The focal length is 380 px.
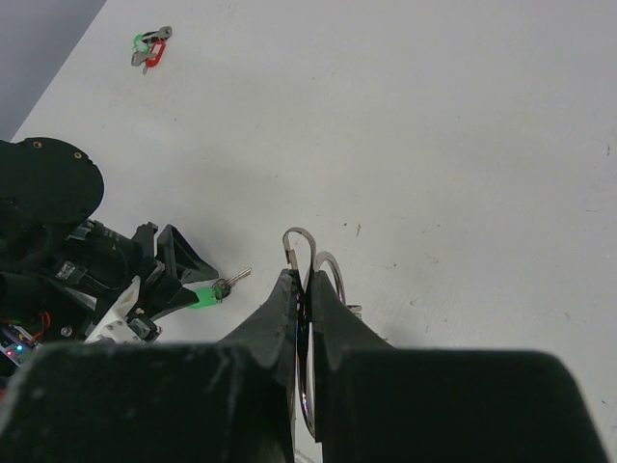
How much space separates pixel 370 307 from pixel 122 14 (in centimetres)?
65.1

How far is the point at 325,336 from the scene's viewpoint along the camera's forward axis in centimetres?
8.2

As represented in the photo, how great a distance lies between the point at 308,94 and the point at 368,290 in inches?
10.60

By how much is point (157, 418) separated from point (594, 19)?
0.574 metres

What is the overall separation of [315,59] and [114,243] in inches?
14.15

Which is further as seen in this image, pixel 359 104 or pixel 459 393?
pixel 359 104

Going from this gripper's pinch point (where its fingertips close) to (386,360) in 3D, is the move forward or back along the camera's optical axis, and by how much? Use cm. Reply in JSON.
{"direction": "back", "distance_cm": 11.6}

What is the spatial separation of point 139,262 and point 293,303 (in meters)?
0.242

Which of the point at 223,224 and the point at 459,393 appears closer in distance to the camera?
the point at 459,393

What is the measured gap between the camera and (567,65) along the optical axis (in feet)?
1.356

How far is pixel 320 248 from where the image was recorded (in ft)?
1.403

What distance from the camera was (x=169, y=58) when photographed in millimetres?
583

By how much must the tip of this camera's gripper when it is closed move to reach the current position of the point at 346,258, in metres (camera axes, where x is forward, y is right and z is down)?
(0.267, 0.042, 0.010)

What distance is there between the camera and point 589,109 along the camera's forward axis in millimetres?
393

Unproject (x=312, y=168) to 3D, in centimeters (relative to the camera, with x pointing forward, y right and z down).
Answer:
(46.0, 0.4, -8.0)

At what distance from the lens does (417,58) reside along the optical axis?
1.527 ft

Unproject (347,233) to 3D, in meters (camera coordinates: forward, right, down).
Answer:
(0.424, 0.042, 0.000)

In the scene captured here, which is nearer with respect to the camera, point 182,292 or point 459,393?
point 459,393

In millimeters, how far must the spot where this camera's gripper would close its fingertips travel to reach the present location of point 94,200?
169

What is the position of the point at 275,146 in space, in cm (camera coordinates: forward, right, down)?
(48.4, -4.5, -11.3)

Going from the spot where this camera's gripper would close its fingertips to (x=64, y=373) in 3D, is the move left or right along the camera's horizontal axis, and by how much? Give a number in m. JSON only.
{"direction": "left", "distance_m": 0.020}

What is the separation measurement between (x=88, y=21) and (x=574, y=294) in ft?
2.919

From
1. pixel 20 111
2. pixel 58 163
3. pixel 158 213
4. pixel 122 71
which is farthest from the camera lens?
pixel 20 111

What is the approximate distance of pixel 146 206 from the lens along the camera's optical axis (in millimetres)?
511

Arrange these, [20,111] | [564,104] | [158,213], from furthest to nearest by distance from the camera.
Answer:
1. [20,111]
2. [158,213]
3. [564,104]

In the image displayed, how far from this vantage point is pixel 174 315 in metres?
0.453

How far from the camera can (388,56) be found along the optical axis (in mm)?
477
